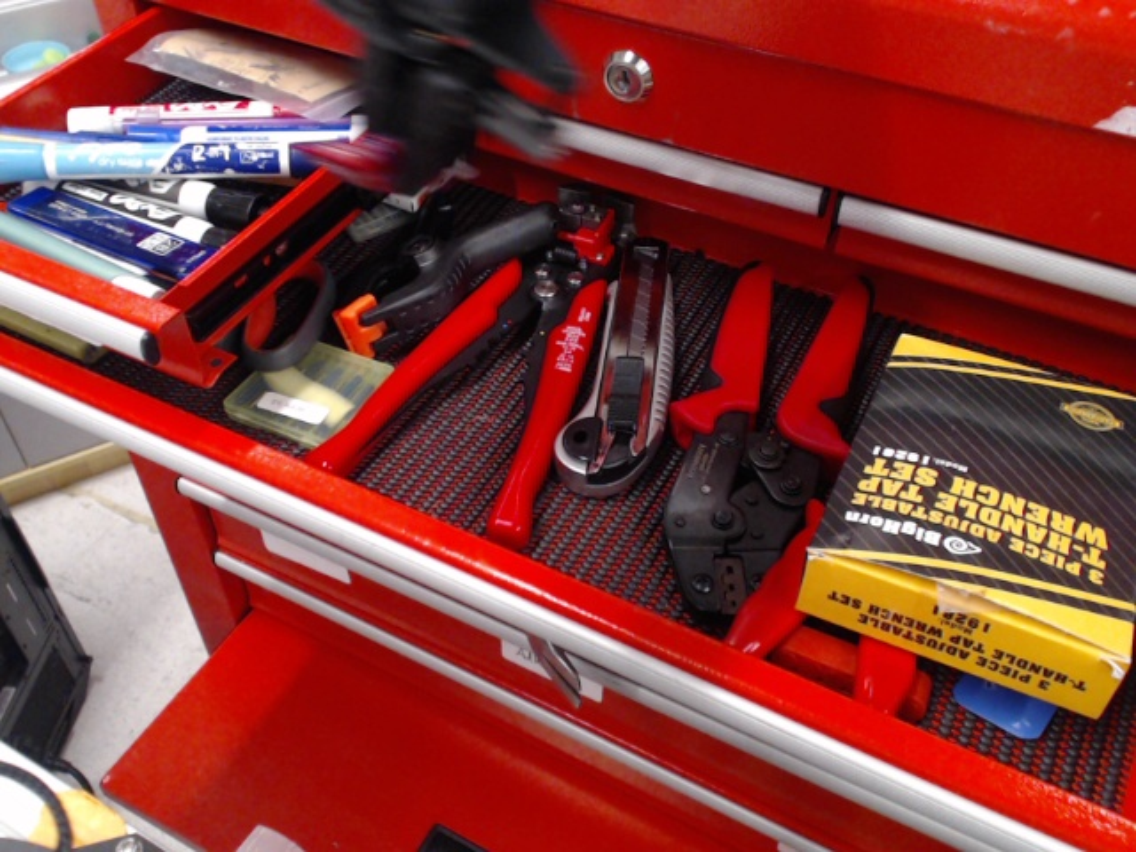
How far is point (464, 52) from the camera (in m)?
0.313
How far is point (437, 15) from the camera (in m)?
0.302
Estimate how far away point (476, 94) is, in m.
0.320
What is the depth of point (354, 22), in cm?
32.0
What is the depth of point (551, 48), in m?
0.306
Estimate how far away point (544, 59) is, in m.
0.302
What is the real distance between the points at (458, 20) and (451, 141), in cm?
3.7
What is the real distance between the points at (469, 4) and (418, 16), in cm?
1.6
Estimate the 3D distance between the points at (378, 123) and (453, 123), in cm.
3.6
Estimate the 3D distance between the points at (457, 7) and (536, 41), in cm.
2.4
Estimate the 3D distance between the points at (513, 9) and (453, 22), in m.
0.021
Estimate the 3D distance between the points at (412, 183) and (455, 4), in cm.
6.7
